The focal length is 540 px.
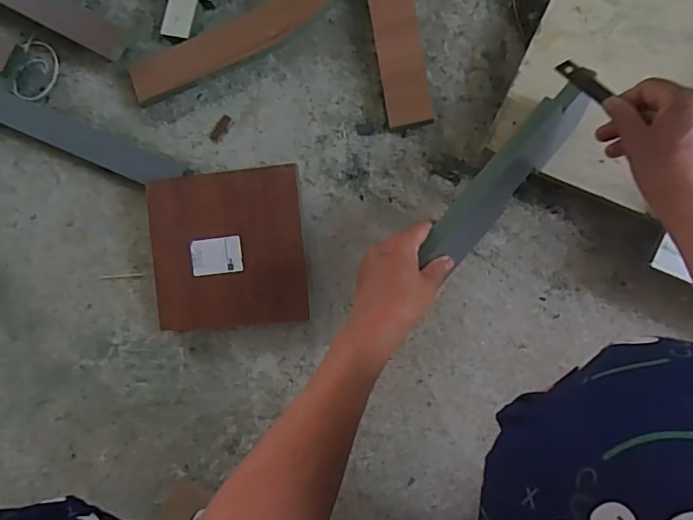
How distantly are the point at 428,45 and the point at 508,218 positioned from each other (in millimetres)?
214

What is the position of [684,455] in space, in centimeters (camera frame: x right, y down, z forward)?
(12.2, 7.1, 19.5)

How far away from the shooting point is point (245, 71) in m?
0.634

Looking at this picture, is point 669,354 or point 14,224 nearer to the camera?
point 669,354

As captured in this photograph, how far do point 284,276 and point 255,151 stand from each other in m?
0.155

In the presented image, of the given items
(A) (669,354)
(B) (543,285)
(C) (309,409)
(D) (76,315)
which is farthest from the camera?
(D) (76,315)

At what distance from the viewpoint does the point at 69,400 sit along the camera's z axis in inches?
25.51

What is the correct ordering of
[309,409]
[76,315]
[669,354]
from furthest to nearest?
1. [76,315]
2. [309,409]
3. [669,354]

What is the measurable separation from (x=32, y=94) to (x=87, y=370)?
34.6 cm

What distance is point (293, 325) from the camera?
0.610m

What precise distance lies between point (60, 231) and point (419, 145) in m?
0.444

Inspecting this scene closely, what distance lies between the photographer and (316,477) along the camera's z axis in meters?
0.344

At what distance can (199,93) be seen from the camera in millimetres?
640

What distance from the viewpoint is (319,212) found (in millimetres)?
615

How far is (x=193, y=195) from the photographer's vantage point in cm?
59.9

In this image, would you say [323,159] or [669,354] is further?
[323,159]

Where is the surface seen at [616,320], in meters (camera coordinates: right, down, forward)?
(0.282, 0.064, 0.562)

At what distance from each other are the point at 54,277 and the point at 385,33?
489 millimetres

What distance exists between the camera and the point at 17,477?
64.3cm

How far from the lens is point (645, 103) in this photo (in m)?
0.432

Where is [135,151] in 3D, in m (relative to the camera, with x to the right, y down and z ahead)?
(-0.253, -0.130, 0.644)

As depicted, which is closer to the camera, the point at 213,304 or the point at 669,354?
the point at 669,354

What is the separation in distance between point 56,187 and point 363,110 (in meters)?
0.388
